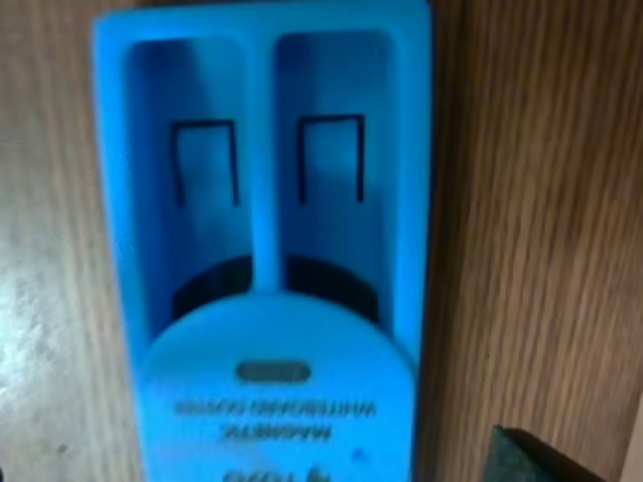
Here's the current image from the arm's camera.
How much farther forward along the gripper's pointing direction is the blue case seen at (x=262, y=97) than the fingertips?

About 1.0 inches.

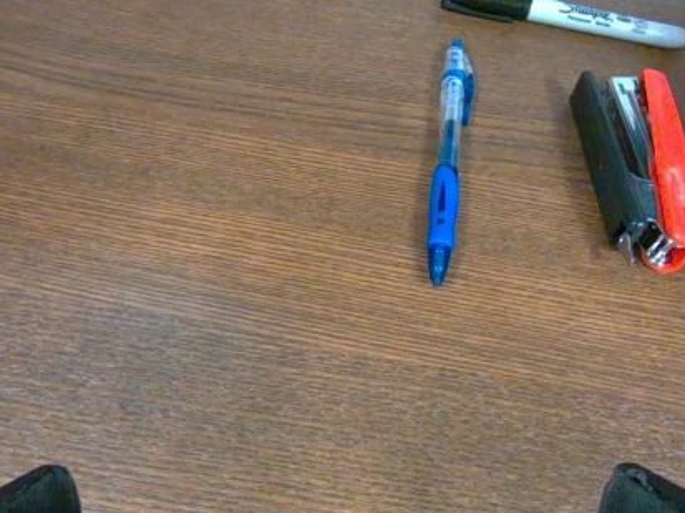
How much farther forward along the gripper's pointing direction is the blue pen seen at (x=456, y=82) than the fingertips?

About 8.1 inches.

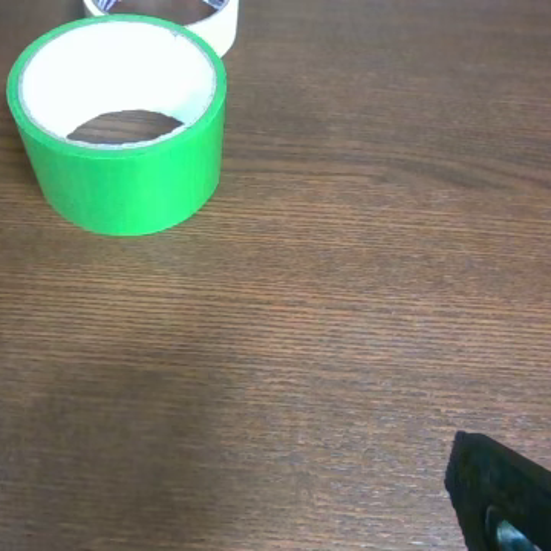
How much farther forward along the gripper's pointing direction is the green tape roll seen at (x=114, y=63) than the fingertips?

About 7.3 inches.

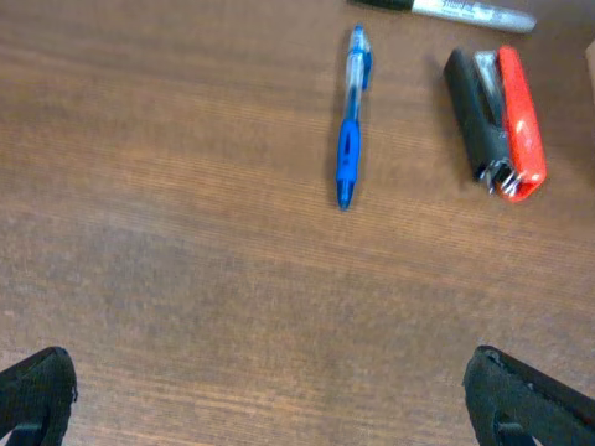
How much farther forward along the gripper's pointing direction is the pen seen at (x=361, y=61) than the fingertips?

About 8.0 inches.

